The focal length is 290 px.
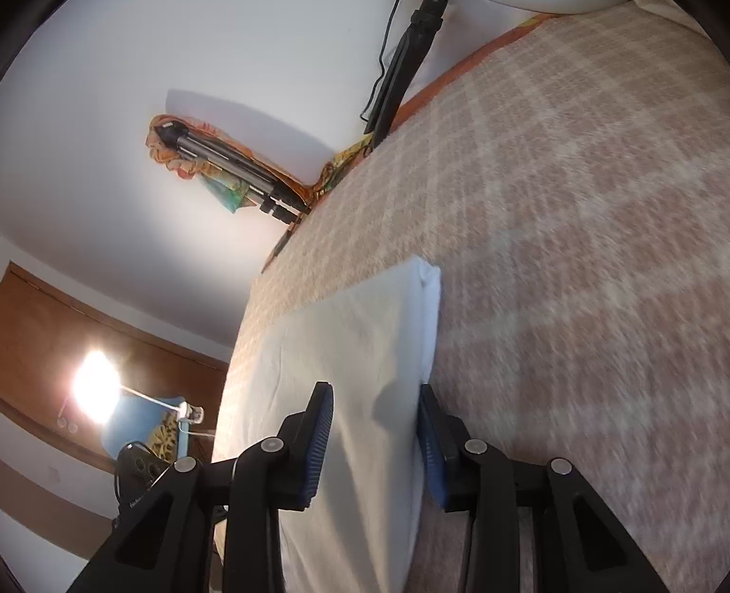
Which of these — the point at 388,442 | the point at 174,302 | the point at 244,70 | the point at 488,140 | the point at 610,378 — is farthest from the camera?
the point at 174,302

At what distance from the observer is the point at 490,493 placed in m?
0.06

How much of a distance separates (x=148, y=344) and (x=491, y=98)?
73.53 inches

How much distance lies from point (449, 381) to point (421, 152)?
206 mm

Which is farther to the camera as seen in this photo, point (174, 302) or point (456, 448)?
point (174, 302)

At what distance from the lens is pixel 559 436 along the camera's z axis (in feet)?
0.26

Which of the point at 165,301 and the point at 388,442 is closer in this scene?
the point at 388,442

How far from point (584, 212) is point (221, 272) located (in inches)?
37.12

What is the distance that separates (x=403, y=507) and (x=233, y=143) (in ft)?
1.65

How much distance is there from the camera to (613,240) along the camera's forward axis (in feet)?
0.28

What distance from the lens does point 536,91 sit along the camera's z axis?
0.485 ft

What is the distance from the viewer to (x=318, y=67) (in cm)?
30.8

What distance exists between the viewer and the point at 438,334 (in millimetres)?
150

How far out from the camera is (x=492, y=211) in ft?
0.49

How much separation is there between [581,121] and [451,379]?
165 millimetres

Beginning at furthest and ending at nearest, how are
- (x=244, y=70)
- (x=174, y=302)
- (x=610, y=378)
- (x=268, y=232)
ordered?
(x=174, y=302) → (x=268, y=232) → (x=244, y=70) → (x=610, y=378)

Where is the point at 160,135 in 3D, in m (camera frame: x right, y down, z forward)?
(-0.335, -0.270, 0.346)

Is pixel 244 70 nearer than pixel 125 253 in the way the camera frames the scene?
Yes

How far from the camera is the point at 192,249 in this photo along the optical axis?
76.0 centimetres

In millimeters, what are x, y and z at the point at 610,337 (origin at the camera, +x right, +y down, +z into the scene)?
(86, 13, 76)

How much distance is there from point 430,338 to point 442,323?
1.0cm

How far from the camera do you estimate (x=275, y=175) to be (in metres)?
0.44

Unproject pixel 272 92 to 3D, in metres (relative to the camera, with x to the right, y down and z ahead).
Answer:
(-0.137, -0.302, 0.345)
